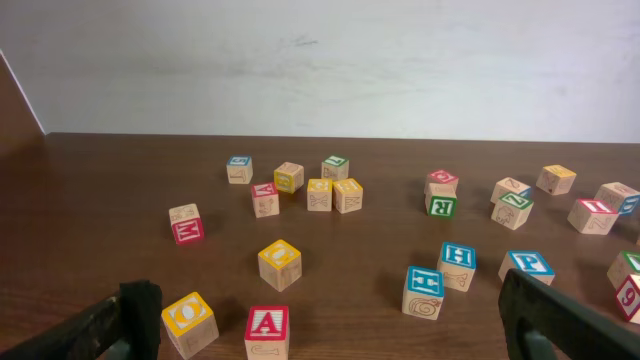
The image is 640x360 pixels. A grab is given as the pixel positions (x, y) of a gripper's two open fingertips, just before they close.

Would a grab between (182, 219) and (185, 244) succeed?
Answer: Yes

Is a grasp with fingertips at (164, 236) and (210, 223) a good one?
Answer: Yes

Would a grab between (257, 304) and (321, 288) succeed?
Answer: No

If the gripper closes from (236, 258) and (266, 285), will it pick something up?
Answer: No

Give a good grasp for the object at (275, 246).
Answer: [[246, 274], [303, 257]]

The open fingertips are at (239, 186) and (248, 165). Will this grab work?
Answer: Yes

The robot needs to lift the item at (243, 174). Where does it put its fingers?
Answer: [[224, 175], [258, 176]]

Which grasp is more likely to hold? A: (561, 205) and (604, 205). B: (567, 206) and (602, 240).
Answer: B

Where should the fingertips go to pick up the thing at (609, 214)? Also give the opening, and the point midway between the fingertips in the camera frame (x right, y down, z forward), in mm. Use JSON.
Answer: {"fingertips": [[557, 220], [620, 224]], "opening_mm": 72, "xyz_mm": [327, 50, 391]}

